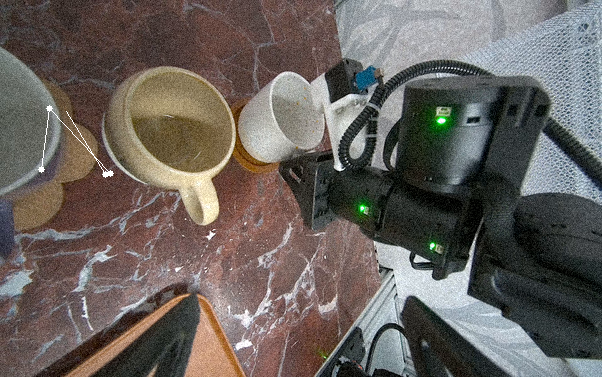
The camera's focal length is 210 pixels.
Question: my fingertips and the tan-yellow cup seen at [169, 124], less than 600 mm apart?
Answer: Yes.

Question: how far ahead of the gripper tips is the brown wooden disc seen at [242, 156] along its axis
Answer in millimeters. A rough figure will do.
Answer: 233

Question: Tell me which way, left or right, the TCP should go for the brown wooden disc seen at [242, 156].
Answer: left

